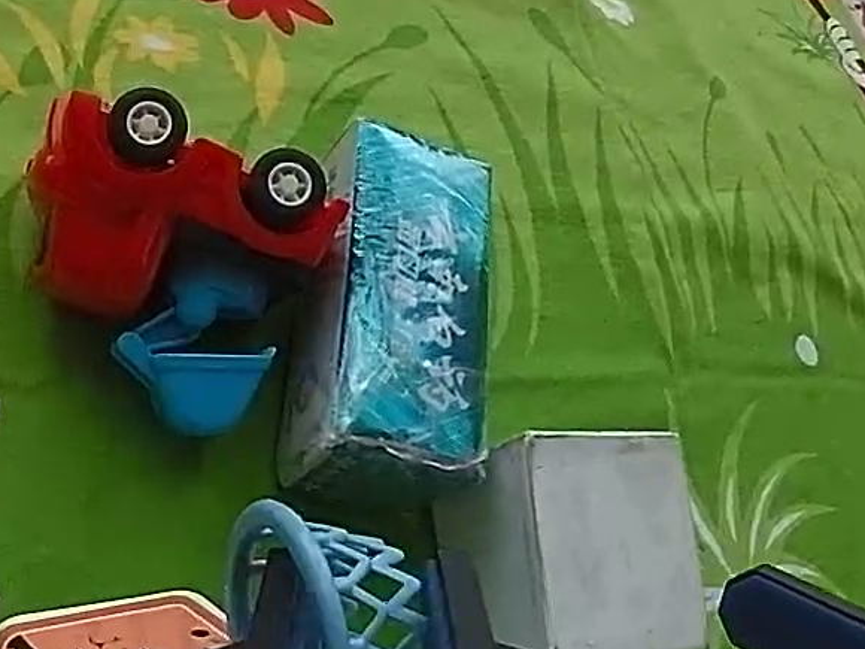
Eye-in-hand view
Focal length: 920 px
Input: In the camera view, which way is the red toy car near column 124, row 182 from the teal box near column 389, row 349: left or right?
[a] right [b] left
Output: b
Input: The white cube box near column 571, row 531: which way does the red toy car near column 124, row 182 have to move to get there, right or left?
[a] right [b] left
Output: a
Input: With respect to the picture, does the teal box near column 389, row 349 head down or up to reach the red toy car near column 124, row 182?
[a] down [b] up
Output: b
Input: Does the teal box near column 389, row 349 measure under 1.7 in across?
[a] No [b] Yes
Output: b
